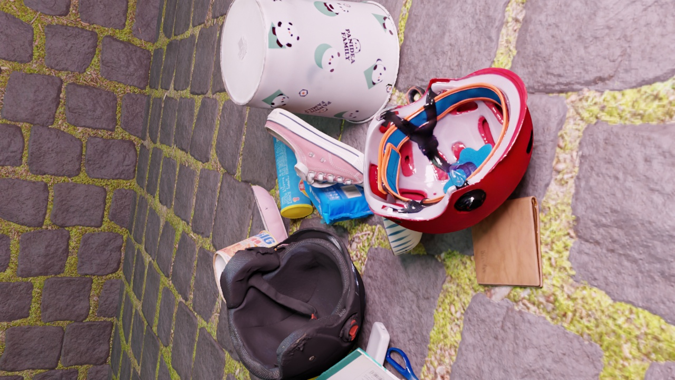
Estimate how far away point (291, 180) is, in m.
1.055
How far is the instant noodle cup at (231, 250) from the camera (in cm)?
99.5
